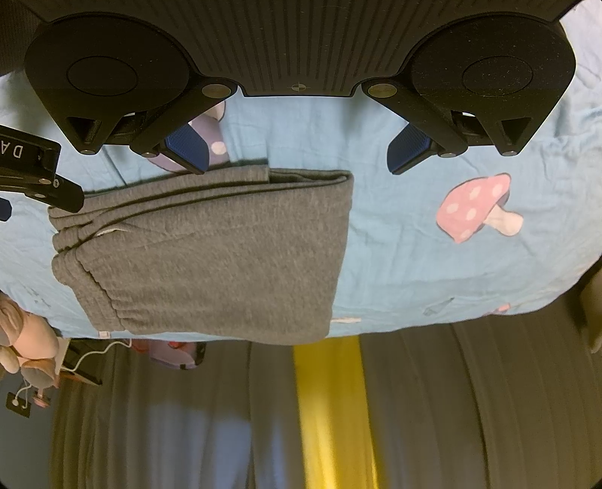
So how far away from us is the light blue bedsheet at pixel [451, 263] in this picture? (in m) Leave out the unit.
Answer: 0.355
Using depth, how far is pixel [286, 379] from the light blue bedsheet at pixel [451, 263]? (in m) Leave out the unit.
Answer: 0.883
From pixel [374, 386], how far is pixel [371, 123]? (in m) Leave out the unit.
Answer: 1.039
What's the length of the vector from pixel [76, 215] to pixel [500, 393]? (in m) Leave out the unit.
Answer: 1.356
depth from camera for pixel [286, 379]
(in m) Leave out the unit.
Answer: 1.016
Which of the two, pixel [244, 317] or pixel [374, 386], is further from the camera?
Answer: pixel [374, 386]
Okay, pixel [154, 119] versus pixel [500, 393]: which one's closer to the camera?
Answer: pixel [154, 119]
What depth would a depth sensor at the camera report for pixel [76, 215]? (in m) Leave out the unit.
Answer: 0.242
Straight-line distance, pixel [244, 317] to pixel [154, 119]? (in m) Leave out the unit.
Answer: 0.308
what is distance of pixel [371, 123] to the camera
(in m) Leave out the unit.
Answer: 0.219
